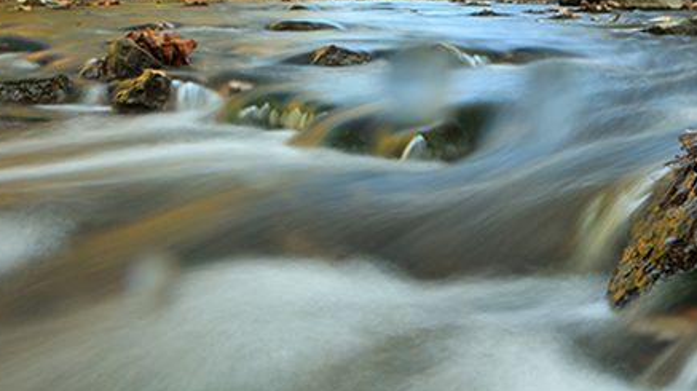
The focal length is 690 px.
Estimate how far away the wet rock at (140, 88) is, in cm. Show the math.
Endpoints: (107, 95), (173, 88)
Real size ≈ 39.4 cm
Size in the image = sqrt((173 - 107)^2 + (95 - 88)^2) = 66 px
Depth = focal length * real size / size in the image = 690 * 39.4 / 66 = 411.9 cm
